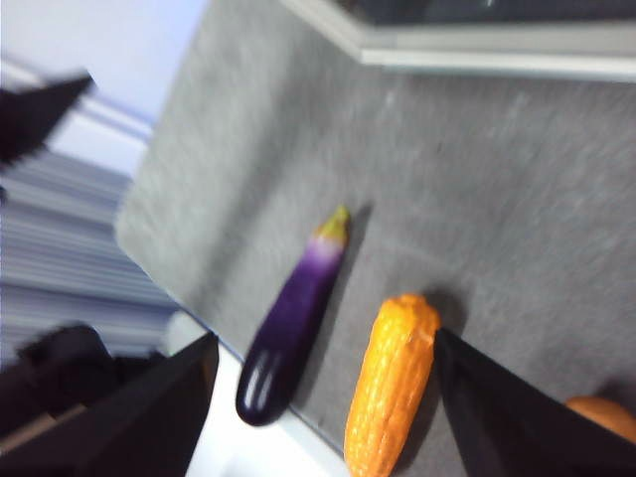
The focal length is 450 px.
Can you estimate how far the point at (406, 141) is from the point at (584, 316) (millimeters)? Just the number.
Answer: 195
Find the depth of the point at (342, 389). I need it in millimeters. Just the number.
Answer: 368
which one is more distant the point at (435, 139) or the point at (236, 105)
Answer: point at (236, 105)
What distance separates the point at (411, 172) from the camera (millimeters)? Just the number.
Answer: 372
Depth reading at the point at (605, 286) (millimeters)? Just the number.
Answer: 258
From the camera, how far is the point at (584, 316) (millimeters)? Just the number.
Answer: 261
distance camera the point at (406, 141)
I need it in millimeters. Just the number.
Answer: 384
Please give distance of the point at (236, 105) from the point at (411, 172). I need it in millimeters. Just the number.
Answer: 319
